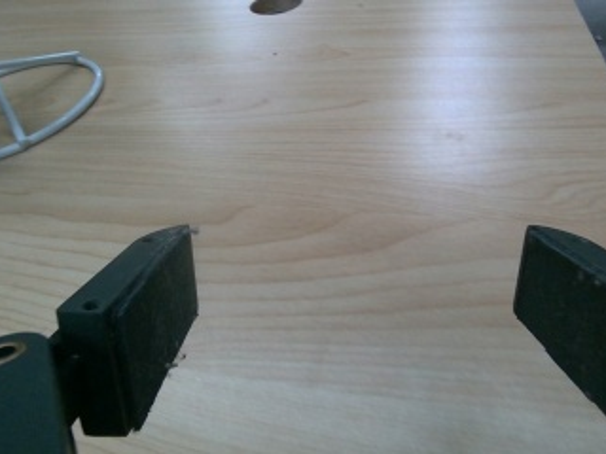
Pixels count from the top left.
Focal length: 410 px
Prompt: 30 inches: is pixel (108,59) farther than that from the camera?
Response: no

Prompt: How far apart, point to point, are pixel (453,201) and pixel (250,318)? Tell me briefly.
Response: The direct distance between pixel (453,201) and pixel (250,318) works out to 4.3 inches.

Prompt: Say whether pixel (453,201) is located less than 5 inches from the camera that shot this.
Response: no

Prompt: How far is pixel (398,118) located from pixel (108,59)? Tell me briefly.
Response: The segment joining pixel (398,118) and pixel (108,59) has a length of 10.0 inches.

Prompt: Report the point-to-point distance between pixel (256,252) and pixel (516,328). Tell me briefly.
Response: Measured point to point, pixel (256,252) and pixel (516,328) are 4.4 inches apart.

Prompt: camera to pixel (603,44) distance pls
Tell me briefly.
Response: Pixel (603,44) is at a depth of 57.9 inches.

Prompt: Between pixel (516,328) and pixel (256,252), which is at greater depth? Tell me briefly.
Response: Of pixel (516,328) and pixel (256,252), the more distant from the viewpoint is pixel (256,252).

Prompt: Determine whether pixel (398,118) or pixel (250,318) is closer to the camera. Tell me briefly.
Response: Of pixel (398,118) and pixel (250,318), the shallower in depth is pixel (250,318).

